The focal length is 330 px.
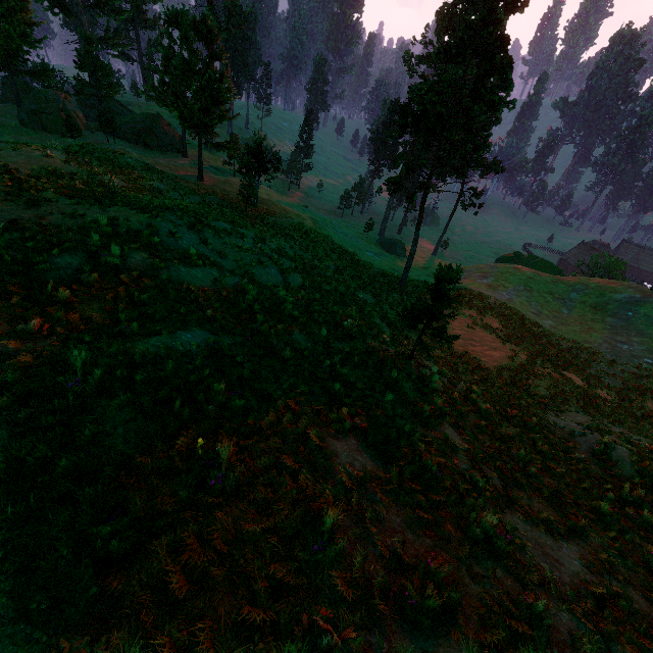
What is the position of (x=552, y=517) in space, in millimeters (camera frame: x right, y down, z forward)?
(4675, 3957, 6754)

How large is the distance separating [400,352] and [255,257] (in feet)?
27.8

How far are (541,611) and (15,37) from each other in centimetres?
6645

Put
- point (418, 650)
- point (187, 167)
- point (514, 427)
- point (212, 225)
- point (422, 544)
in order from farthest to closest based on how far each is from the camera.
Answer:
point (187, 167)
point (212, 225)
point (514, 427)
point (422, 544)
point (418, 650)

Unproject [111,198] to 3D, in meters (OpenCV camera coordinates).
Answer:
(-9.02, -5.38, 13.72)

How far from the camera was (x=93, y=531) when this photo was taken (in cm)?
303

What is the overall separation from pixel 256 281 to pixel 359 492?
10933 mm

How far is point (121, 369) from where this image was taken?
16.3ft

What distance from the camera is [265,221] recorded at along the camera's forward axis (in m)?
31.4

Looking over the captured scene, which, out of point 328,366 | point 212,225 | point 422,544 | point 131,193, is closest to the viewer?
point 422,544

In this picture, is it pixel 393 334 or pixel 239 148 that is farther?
pixel 239 148

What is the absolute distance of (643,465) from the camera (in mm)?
9922

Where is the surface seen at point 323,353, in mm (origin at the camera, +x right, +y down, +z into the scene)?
(-73, 774, 9344)

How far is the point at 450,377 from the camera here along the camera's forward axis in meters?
13.6

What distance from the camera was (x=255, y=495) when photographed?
4.12 metres

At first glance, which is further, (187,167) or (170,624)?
(187,167)

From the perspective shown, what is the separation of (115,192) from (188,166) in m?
30.6

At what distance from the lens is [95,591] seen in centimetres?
278

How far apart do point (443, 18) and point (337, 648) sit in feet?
220

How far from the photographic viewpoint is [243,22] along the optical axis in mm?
46500

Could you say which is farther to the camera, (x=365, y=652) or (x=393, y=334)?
(x=393, y=334)

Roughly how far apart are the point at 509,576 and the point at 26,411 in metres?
6.63

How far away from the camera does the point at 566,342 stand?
31.3m
